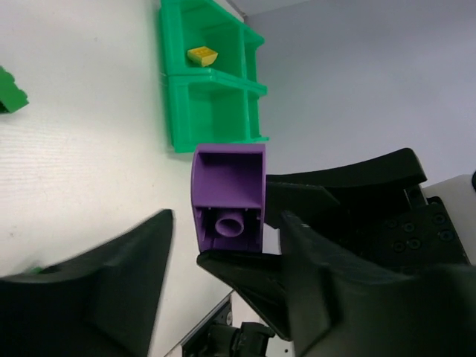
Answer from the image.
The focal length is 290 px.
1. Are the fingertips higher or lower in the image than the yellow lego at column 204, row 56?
lower
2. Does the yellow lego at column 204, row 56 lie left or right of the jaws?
left
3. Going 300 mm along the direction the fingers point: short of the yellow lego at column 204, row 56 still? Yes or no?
yes
